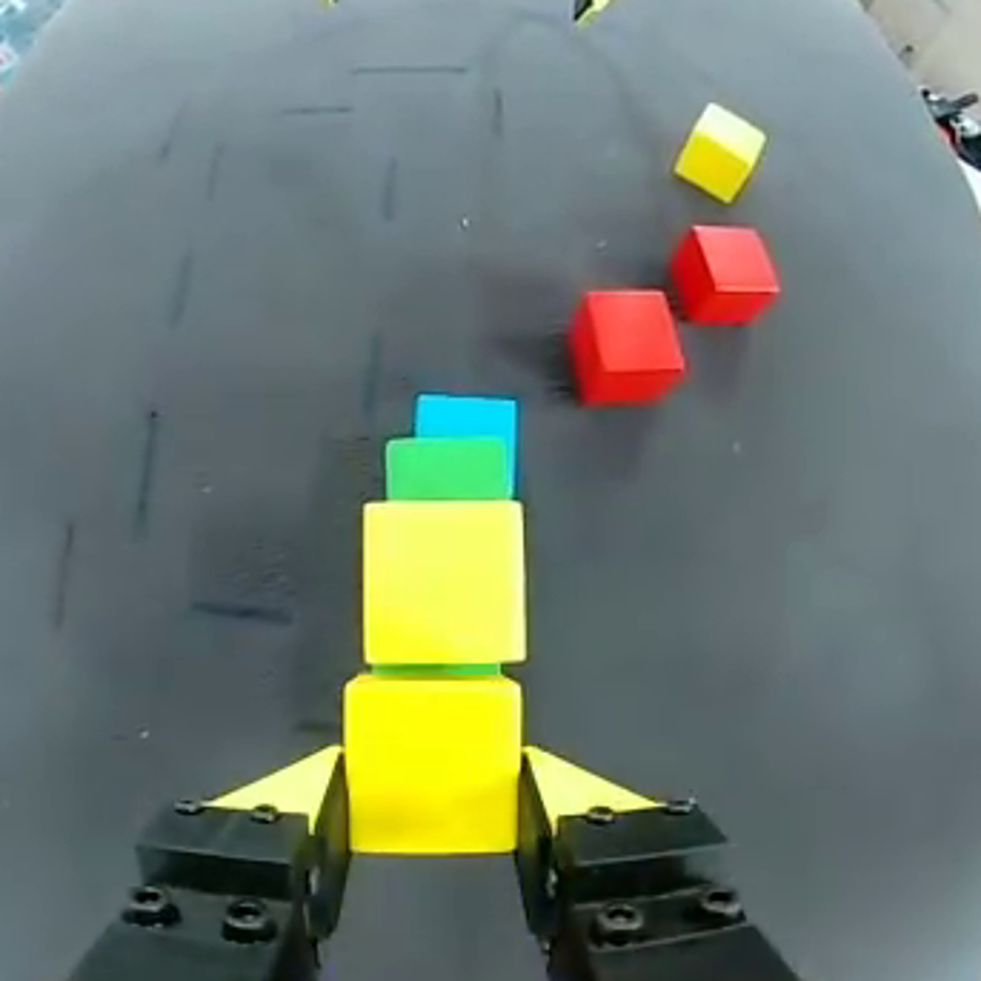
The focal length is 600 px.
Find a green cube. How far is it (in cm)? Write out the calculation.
Location: (424, 470)
Opposite edges: (387, 469), (507, 469)
Apparent size = 507 - 387 = 120 px
True size ~ 3.0 cm
Distance from the camera = focal length * true size / apparent size = 600 * 3.0 / 120 = 15.0 cm
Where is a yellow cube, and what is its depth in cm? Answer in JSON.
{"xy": [433, 742], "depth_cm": 10.7}
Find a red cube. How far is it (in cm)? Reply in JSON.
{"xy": [725, 278], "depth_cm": 19.0}
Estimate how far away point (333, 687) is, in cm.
19.7
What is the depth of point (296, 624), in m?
0.201
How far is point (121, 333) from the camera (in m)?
0.221
